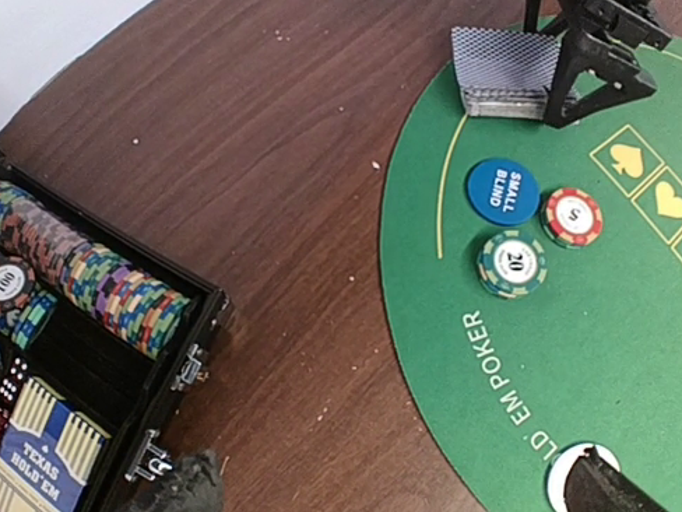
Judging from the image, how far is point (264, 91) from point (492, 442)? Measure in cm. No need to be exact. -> 28 centimeters.
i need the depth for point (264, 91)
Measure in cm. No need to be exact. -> 33 centimeters.
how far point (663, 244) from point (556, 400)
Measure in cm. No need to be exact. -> 14 centimeters.
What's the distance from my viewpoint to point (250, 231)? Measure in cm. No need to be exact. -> 29 centimeters.
